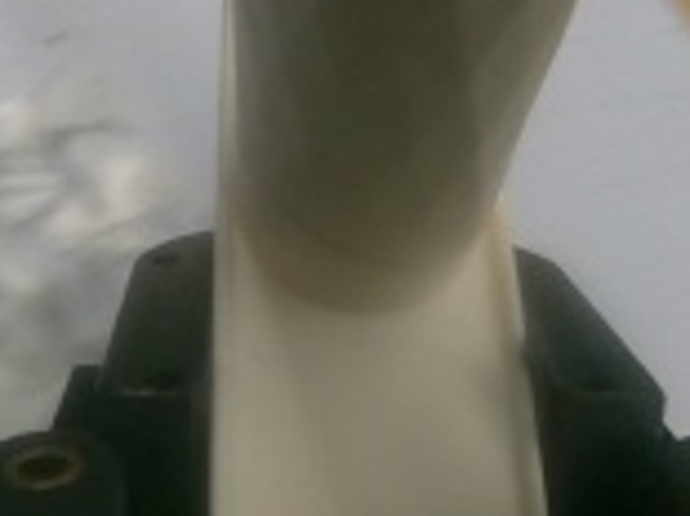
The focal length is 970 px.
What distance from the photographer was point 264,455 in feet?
0.263

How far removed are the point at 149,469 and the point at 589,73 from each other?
0.312 metres

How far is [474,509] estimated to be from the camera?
7.9 cm

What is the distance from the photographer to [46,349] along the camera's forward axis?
0.202m

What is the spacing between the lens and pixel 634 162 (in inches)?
13.54

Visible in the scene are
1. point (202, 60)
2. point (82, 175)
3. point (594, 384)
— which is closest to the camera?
point (594, 384)

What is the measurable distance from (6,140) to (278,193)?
0.156 meters

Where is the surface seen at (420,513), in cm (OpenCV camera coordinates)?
(0.6, 2.1, 7.8)

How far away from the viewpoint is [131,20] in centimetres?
26.6

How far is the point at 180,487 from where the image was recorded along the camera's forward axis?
77 mm

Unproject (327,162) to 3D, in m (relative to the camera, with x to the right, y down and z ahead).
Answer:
(-0.002, -0.008, 0.083)

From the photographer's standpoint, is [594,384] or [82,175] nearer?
[594,384]

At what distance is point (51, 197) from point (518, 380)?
0.162 m

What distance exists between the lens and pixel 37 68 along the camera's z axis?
9.53 inches

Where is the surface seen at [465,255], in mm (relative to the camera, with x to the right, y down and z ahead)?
(11, 0, 95)

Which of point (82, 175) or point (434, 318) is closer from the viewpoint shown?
point (434, 318)

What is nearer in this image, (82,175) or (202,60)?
(82,175)

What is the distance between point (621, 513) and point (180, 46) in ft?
0.712

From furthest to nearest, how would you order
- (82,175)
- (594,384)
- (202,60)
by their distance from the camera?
1. (202,60)
2. (82,175)
3. (594,384)

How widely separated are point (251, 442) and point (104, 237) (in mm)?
152

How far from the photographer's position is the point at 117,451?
7.8 centimetres

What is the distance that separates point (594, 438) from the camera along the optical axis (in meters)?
0.080

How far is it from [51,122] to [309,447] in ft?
0.580
